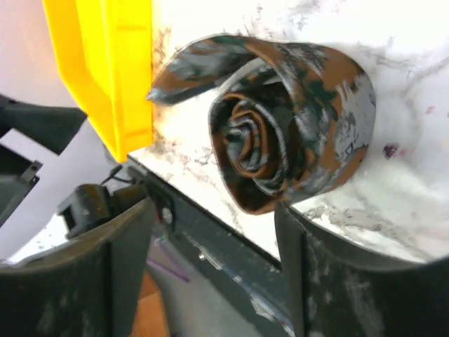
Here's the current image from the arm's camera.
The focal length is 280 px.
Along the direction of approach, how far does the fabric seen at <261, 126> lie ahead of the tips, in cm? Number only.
4
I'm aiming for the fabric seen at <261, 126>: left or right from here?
right
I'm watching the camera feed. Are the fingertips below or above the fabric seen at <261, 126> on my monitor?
below
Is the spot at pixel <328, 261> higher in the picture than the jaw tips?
no
